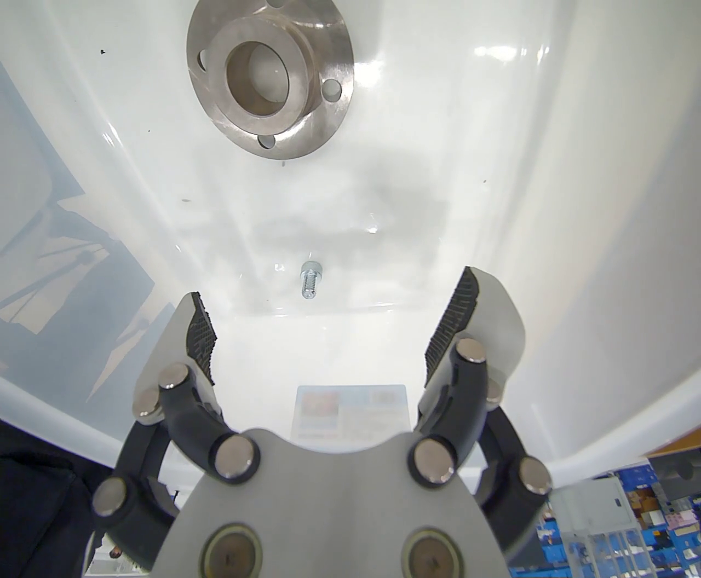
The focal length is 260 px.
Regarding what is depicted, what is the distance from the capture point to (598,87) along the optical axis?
0.086 meters

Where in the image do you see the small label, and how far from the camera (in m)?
[350,409], 0.139 m

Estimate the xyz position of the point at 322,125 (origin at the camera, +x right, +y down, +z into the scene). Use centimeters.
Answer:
(-0.5, -5.8, 9.6)

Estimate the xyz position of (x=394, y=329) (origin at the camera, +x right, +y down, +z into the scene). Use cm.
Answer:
(4.4, 3.7, 19.7)

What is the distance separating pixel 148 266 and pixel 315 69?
14.6cm

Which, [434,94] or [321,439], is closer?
[434,94]

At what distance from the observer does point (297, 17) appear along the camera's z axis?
0.074 m

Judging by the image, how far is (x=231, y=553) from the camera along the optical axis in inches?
1.74

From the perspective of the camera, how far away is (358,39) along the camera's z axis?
0.083 metres

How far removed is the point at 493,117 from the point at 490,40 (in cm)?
2.5

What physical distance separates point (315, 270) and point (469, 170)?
0.309 feet

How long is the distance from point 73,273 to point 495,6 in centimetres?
19.6

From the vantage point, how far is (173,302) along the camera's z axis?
0.593 feet

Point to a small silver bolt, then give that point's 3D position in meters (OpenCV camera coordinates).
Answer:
(308, 285), at (-0.017, 0.003, 0.155)

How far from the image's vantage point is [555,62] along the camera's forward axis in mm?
83

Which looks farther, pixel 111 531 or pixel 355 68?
pixel 355 68

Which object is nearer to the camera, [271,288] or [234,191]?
[234,191]

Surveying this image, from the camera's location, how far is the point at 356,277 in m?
0.161

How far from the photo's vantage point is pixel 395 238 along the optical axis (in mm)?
139
